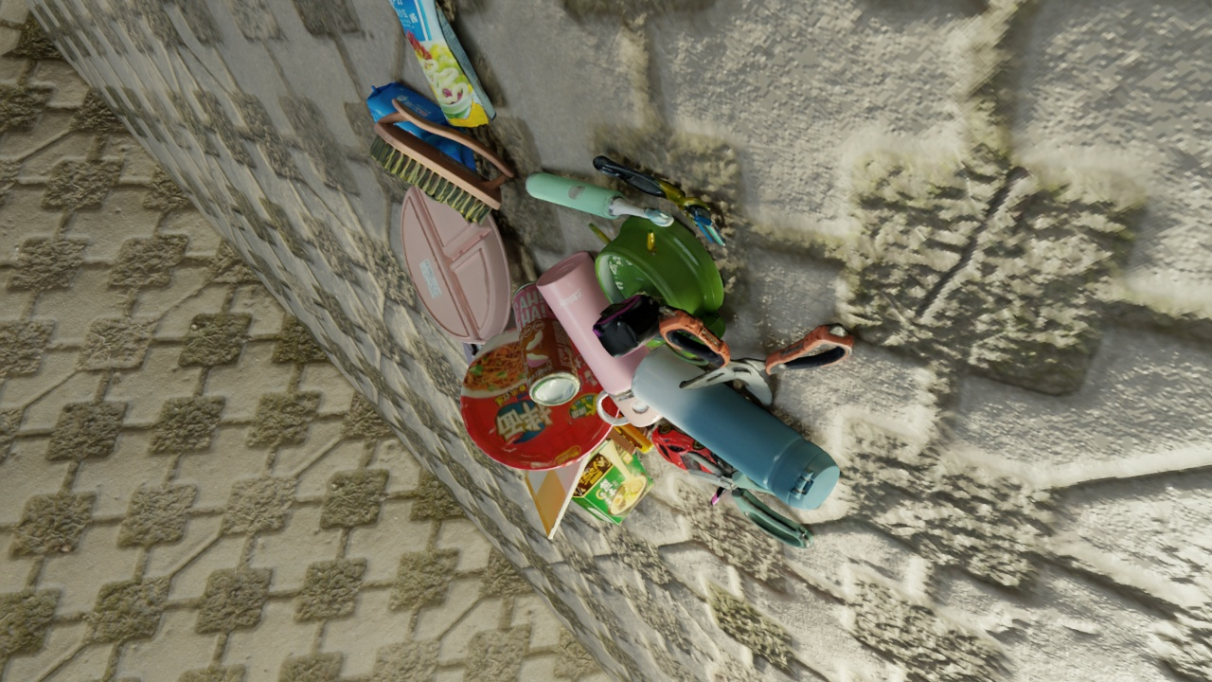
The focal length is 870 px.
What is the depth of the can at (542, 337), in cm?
99.5
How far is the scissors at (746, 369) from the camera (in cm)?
73.3
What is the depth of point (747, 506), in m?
0.938
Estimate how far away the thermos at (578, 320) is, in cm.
94.2
